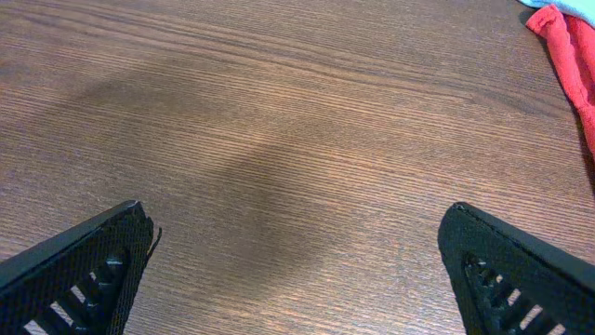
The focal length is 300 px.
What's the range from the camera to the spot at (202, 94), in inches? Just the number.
9.2

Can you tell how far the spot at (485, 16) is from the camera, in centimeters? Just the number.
28.1

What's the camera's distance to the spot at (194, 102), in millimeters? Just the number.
230

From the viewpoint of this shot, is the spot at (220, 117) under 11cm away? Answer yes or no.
No

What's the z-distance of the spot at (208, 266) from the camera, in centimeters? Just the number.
18.2

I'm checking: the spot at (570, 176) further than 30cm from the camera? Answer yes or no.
No

